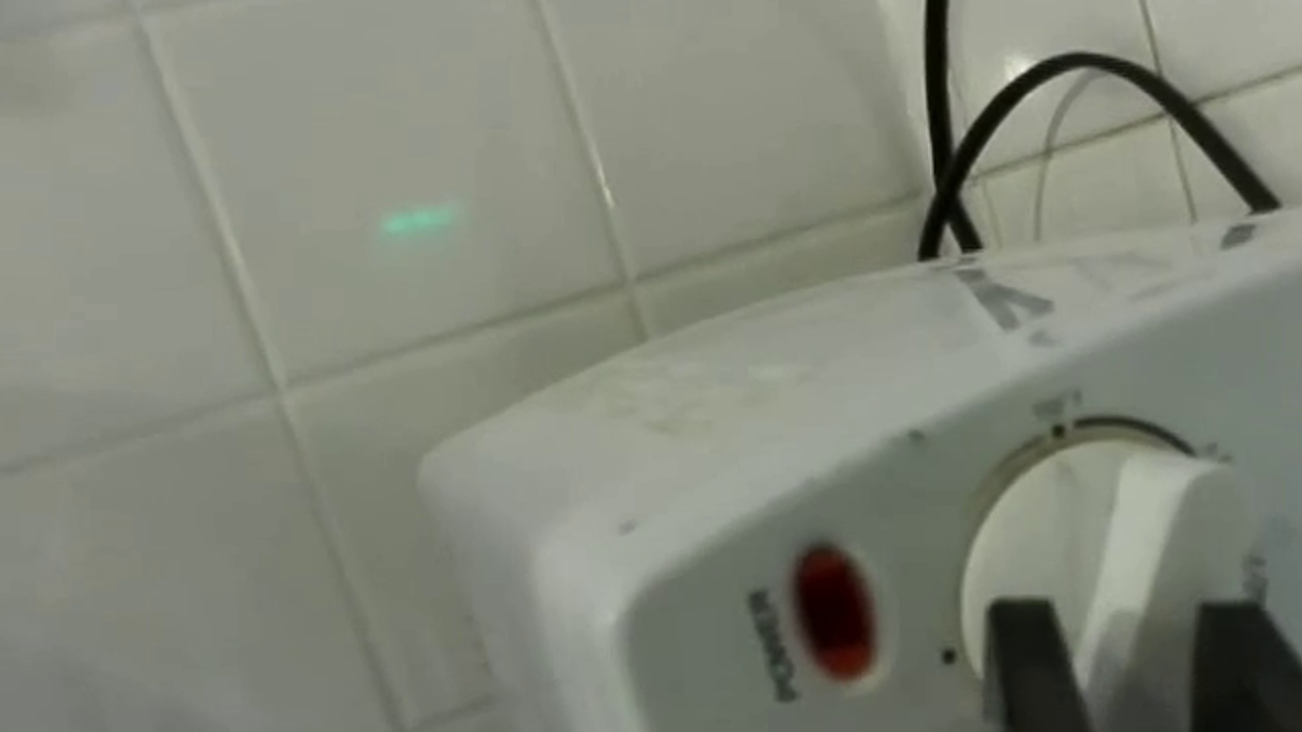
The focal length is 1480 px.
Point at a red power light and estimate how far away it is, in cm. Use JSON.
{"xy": [835, 609], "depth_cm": 17.6}
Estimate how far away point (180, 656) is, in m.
0.441
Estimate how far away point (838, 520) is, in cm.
17.5
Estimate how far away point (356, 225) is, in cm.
45.3
